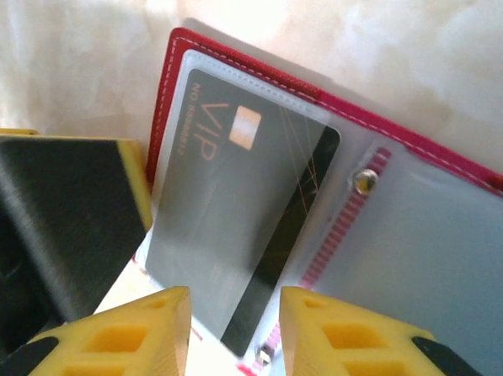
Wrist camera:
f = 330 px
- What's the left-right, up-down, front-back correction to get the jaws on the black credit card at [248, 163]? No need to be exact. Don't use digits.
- Right zero centimetres; up three centimetres; forward three centimetres
